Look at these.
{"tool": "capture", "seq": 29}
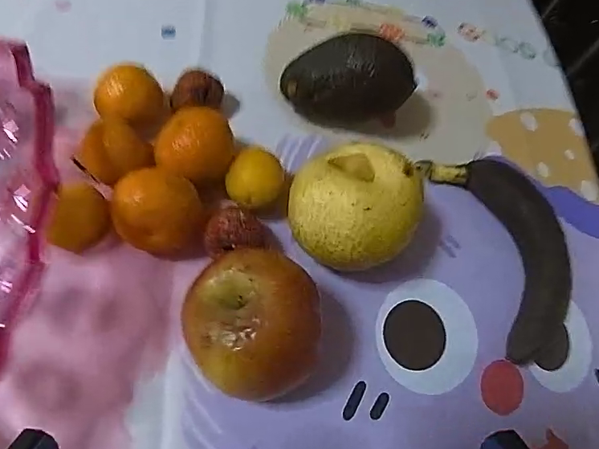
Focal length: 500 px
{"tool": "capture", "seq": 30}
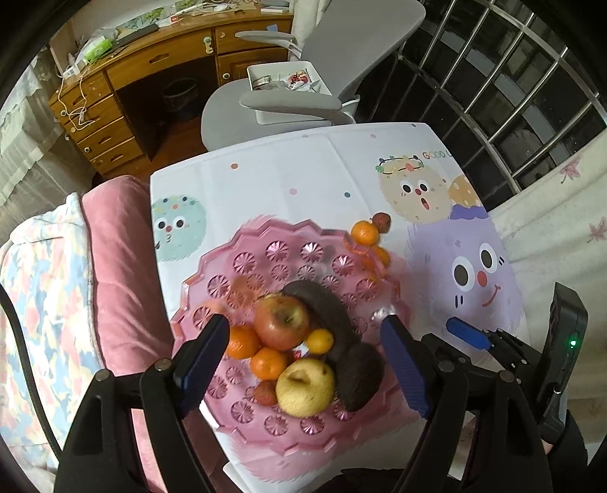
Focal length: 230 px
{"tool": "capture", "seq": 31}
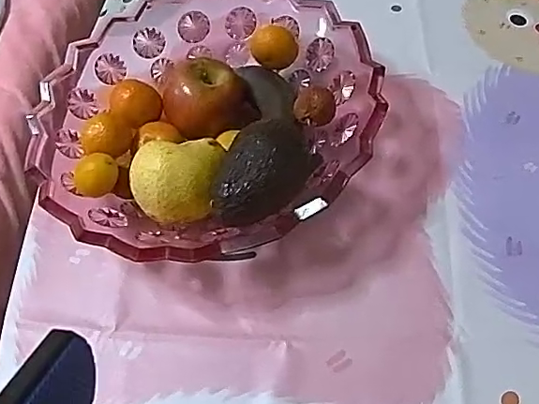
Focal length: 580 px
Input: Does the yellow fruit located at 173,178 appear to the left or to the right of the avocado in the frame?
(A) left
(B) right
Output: A
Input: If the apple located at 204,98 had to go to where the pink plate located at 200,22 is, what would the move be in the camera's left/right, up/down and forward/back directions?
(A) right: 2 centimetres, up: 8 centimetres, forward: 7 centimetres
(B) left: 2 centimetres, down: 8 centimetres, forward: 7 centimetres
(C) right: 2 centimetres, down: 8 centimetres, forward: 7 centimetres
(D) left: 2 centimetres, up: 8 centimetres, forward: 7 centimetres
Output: D
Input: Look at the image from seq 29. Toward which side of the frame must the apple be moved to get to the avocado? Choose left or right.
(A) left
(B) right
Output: B
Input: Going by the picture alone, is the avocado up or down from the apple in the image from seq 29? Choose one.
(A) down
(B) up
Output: B
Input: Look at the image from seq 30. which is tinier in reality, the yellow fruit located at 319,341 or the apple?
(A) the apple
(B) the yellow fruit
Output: B
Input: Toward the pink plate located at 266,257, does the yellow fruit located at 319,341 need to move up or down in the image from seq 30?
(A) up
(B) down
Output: A
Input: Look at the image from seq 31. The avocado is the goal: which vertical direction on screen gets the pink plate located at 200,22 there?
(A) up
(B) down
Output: B
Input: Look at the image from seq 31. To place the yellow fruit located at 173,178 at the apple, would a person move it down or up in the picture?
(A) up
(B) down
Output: A
